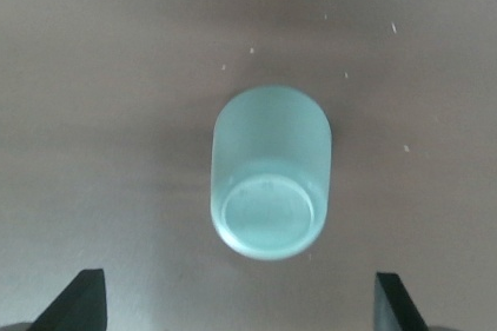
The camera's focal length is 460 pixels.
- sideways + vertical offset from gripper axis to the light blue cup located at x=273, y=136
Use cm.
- Right 1.1cm, up 4.2cm
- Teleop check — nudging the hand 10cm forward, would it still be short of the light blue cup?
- No
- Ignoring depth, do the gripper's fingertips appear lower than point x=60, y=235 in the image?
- Yes
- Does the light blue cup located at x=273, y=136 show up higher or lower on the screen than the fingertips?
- Higher
